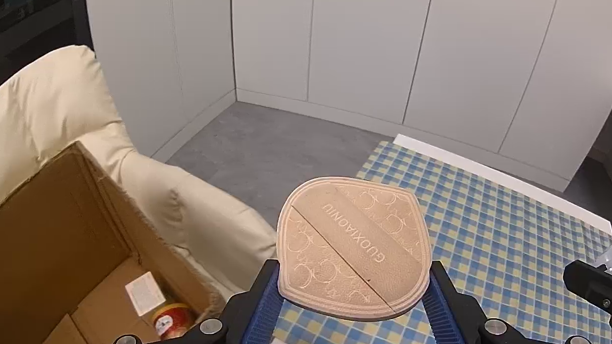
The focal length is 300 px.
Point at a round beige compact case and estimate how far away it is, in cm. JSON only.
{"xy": [351, 241], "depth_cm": 11.8}
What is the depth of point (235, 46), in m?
1.32
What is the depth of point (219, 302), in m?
0.17
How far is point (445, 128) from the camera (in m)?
1.31
